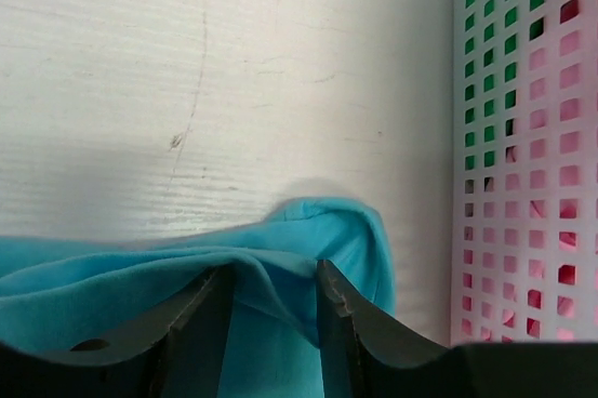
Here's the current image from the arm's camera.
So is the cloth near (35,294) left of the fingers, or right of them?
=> Left
